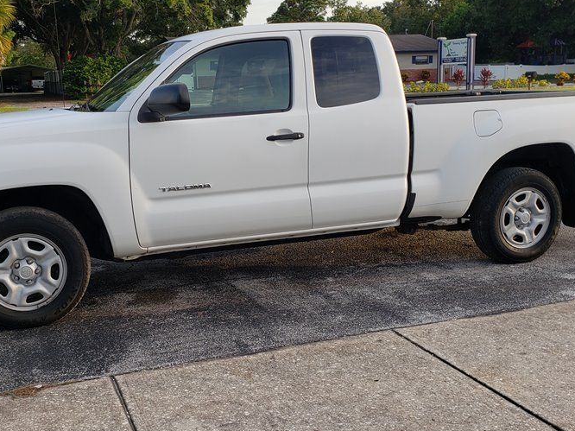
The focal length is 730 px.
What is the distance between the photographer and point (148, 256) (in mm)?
4857

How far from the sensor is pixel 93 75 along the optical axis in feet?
107

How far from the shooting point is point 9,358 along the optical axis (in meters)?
4.11

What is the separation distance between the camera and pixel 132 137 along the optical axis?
4587mm

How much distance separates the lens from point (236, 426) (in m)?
3.35

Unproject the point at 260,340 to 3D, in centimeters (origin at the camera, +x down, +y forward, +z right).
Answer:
(75, 438, -16)

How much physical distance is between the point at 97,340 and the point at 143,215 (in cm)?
84

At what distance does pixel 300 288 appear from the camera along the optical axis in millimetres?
5407

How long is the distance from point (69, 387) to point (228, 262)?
2.54 m

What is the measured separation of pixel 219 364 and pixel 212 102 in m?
1.78

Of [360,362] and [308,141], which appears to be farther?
[308,141]

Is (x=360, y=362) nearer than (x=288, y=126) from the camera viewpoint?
Yes

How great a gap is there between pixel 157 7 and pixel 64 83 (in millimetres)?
5767

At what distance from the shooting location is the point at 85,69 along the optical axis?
32.6 metres

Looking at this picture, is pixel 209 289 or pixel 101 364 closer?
pixel 101 364

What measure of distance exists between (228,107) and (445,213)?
6.34 ft

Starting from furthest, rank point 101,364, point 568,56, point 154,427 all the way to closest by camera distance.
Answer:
point 568,56 > point 101,364 > point 154,427

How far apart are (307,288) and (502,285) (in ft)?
4.67

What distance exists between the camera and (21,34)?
1695 inches

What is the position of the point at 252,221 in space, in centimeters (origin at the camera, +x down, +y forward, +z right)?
(4, 493, -24)

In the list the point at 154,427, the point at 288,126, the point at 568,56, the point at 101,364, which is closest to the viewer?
the point at 154,427

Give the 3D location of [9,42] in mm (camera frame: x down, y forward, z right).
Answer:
(-6349, 26299, -10203)

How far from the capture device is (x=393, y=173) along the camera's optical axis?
532 cm
